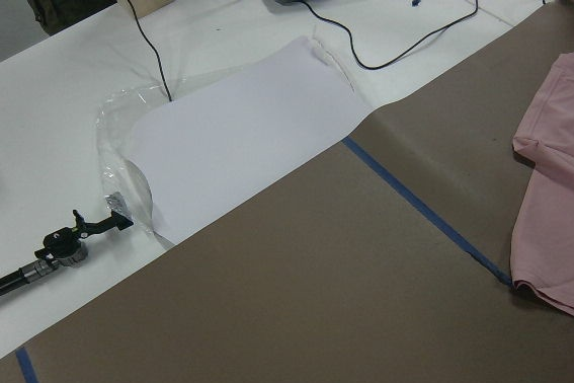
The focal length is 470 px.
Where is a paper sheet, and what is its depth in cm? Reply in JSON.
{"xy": [213, 147], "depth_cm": 69.5}
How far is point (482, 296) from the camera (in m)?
0.428
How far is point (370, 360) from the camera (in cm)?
41.1
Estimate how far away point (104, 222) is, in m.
0.619
